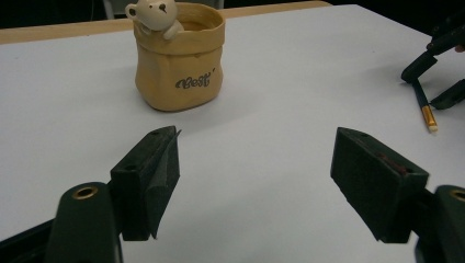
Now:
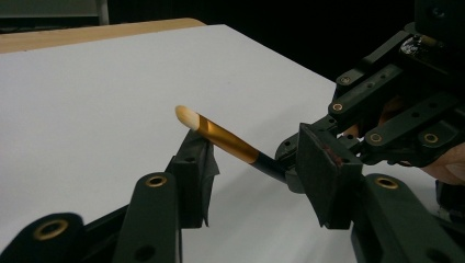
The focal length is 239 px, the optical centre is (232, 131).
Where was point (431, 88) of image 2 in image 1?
out of view
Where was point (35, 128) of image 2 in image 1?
[240, 67]
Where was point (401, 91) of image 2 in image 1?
out of view
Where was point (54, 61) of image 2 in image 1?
[235, 27]
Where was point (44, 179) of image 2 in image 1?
[257, 96]
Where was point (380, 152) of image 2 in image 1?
moved
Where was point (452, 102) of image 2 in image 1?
out of view
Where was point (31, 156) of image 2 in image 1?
[244, 82]
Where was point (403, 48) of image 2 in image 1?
out of view
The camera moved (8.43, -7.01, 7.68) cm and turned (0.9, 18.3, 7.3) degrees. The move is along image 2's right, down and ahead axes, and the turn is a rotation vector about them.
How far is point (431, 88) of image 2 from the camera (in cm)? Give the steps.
In image 1: out of view, so can't triangulate
Depth: about 13.4 cm
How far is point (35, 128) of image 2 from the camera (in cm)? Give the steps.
In image 1: (240, 67)
Lens distortion: small
Corrected for the turn = (240, 67) rotated by (-0.9, -18.3, -7.3) degrees = (154, 73)
Disparity in x = 154 - 35 = 119 px
Pixels from centre = 154 - 232 = -78 px
Depth = (focal length * move right - pixels from centre * move ahead) / disparity = (239 * 8.43 - (-78) * 7.68) / 119 = (2014.77 - (-599.04)) / 119 = 2613.81 / 119 = 22.0 cm
